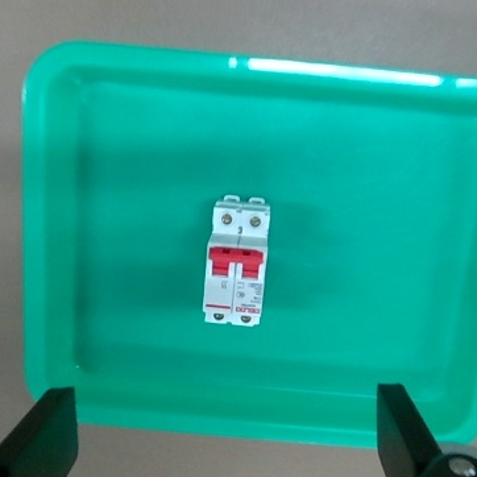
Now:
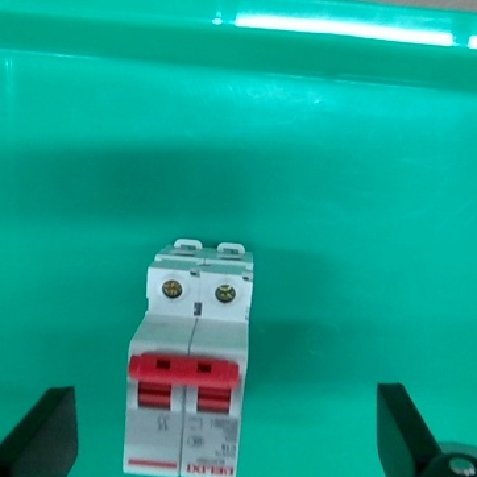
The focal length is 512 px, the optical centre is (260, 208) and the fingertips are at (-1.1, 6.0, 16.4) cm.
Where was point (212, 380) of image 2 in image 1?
[250, 259]
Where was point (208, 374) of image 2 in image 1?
[248, 257]
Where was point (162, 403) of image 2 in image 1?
[224, 273]
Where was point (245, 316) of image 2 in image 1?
[265, 234]
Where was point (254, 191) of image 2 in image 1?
[270, 167]
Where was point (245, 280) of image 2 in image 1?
[266, 214]
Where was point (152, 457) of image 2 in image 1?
[218, 303]
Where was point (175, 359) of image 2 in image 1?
[232, 249]
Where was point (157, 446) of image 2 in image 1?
[220, 296]
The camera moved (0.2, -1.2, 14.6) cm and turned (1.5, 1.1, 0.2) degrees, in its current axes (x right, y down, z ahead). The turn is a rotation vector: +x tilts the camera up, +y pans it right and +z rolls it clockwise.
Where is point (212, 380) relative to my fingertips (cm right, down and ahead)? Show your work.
Same point in image 1: (250, 259)
Lens distortion: small
Without the rotation = (250, 259) rotated by (-1.5, -1.1, -0.2) degrees = (240, 273)
Parallax in y = 273 - 380 = -107 px
Pixels from centre = 273 - 208 = 65 px
Depth = (focal length * move down - pixels from centre * move ahead) / parallax = (512 * (-1.2) - 65 * 14.6) / (-107) = (-614.4 - 949) / (-107) = -1563.4 / (-107) = 14.6 cm
Right of the camera = (x - centre x) * depth / focal length = (212 - 260) * 14.6 / 512 = -1.4 cm
Down from the camera = (y - centre y) * depth / focal length = (380 - 208) * 14.6 / 512 = 4.9 cm
Offset = (right, down, depth) - fingertips = (-1.4, 4.9, 14.6) - (-1.1, 6.0, 16.4) = (-0.3, -1.1, -1.8) cm
Between the fingers? maybe
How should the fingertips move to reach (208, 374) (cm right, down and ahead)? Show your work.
Same point in image 1: (248, 257)
Lens distortion: small
Without the rotation = (248, 257) rotated by (-1.5, -1.1, -0.2) degrees = (238, 271)
Parallax in y = 271 - 374 = -103 px
Pixels from centre = 271 - 208 = 63 px
Depth = (focal length * move down - pixels from centre * move ahead) / parallax = (512 * (-1.2) - 63 * 14.6) / (-103) = (-614.4 - 919.8) / (-103) = -1534.2 / (-103) = 14.9 cm
Right of the camera = (x - centre x) * depth / focal length = (208 - 260) * 14.9 / 512 = -1.5 cm
Down from the camera = (y - centre y) * depth / focal length = (374 - 208) * 14.9 / 512 = 4.8 cm
Offset = (right, down, depth) - fingertips = (-1.5, 4.8, 14.9) - (-1.1, 6.0, 16.4) = (-0.4, -1.2, -1.5) cm
Between the fingers? maybe
